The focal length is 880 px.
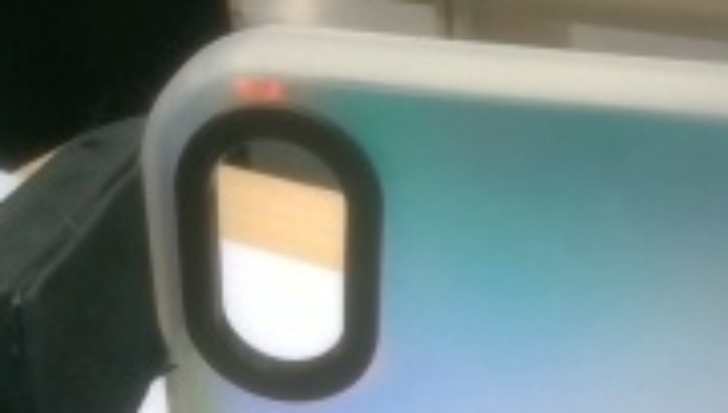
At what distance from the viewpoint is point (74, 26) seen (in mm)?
1540

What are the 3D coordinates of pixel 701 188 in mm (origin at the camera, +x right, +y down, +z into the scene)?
(28, -2, 72)

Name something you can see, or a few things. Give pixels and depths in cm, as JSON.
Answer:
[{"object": "phone case", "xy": [548, 346], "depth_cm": 8.2}]

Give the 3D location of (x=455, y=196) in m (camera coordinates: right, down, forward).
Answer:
(0.008, -0.001, 0.076)

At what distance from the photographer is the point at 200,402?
90 mm

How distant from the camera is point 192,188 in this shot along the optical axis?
0.08m

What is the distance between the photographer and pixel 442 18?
5.940 feet

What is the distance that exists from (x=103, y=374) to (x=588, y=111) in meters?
0.05

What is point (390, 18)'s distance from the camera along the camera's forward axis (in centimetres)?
261.9

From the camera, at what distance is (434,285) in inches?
3.16

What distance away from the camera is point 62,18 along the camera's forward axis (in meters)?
1.54

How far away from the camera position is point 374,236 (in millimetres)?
78

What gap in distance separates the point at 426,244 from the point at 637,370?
0.076 ft

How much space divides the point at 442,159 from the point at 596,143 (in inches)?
0.51
